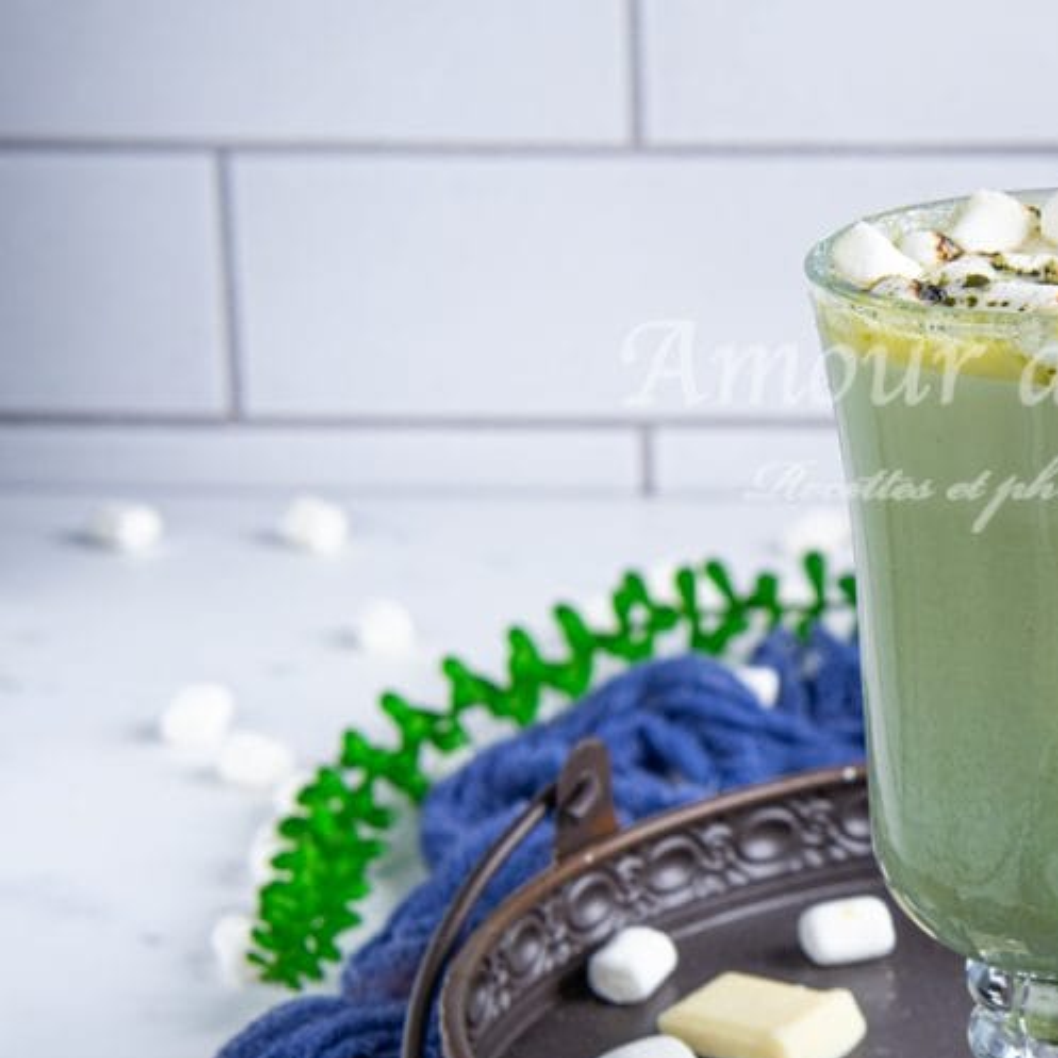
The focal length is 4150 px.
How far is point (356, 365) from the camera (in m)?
0.923
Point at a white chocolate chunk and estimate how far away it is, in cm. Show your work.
Pixel: (767, 1025)
Endpoints: (658, 1016), (861, 1033)
Size in pixels = √((861 − 658)² + (1033 − 1016)²) = 204 px
Actual size ≈ 3.1 cm
Depth = focal length × actual size ÷ size in pixels = 4150 × 3.1 ÷ 204 = 63.1 cm
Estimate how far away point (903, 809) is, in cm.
59.1
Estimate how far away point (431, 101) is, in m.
0.895
